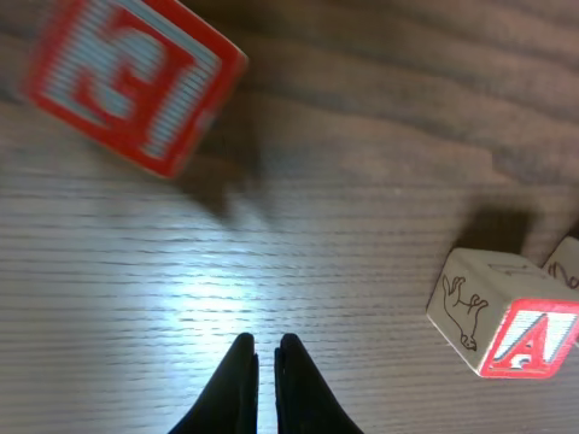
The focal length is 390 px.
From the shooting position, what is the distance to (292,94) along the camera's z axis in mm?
105

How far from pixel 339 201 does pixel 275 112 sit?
34 mm

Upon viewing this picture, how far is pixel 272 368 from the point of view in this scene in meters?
0.143

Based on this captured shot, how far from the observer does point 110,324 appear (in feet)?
0.395

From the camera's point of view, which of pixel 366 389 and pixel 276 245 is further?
pixel 366 389

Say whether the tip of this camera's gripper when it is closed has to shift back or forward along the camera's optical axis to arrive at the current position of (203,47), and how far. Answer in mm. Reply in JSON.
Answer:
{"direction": "back", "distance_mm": 27}

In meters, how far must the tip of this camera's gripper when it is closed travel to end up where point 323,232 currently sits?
0.045

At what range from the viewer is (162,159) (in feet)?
0.244

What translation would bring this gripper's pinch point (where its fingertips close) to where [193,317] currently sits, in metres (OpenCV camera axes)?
(-0.024, -0.001, 0.031)

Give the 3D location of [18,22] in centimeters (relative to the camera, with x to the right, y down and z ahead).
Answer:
(-6.1, -4.4, 8.4)

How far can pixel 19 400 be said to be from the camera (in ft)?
0.406

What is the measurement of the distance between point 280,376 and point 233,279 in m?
0.051

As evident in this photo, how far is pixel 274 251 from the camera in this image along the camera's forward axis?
123 millimetres

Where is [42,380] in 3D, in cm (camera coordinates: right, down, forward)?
(-8.1, 5.4, 12.3)

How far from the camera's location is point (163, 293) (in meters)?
0.120

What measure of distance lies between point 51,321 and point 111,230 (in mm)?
37

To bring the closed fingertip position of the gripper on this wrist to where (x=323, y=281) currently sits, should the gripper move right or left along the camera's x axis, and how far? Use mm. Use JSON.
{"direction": "right", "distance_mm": 19}

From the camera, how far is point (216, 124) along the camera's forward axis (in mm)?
104

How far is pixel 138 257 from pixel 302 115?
0.063 metres

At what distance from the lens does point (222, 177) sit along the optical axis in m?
0.110

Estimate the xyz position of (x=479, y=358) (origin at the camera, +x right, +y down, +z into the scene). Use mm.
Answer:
(57, 43, 122)

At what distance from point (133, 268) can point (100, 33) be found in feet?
0.231

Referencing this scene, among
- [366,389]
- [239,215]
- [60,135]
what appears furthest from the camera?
[366,389]

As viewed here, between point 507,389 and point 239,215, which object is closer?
point 239,215

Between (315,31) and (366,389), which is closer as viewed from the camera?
(315,31)

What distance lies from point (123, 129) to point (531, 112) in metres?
0.118

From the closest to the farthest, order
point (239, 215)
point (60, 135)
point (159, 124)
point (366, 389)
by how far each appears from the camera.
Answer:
1. point (159, 124)
2. point (60, 135)
3. point (239, 215)
4. point (366, 389)
